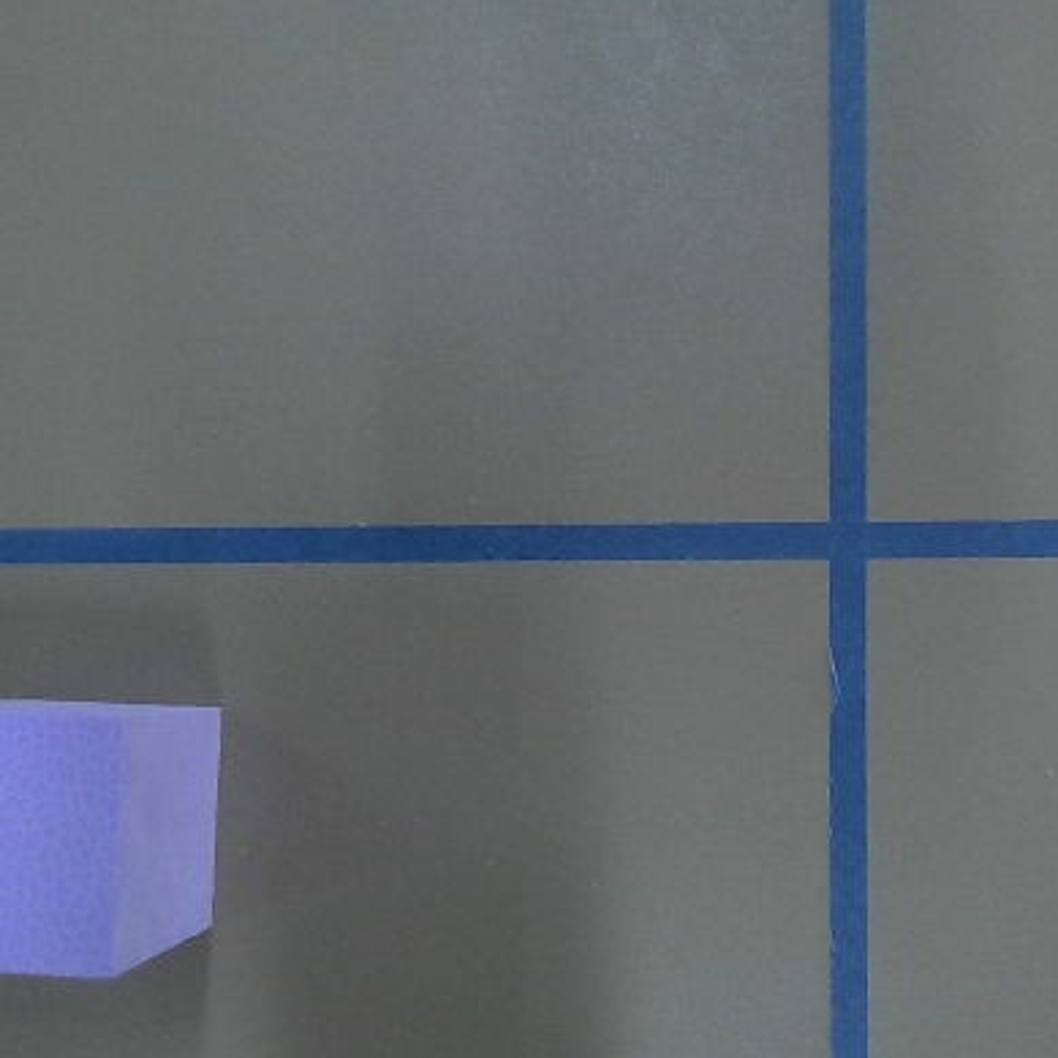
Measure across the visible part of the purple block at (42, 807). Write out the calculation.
True span ≈ 6.3 cm
Edge pixels: (35, 975), (47, 701)
Span in pixels = √((47 - 35)² + (975 - 701)²) = 274 px
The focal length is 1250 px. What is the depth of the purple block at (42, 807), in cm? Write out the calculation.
Depth = focal length × true span / span in pixels = 1250 × 6.3 / 274 = 28.7 cm
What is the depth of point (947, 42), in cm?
34.2
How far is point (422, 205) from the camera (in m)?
0.35
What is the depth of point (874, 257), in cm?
34.2
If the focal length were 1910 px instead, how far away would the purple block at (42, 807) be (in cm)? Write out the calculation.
Depth = focal length × true span / span in pixels = 1910 × 6.3 / 274 = 43.9 cm
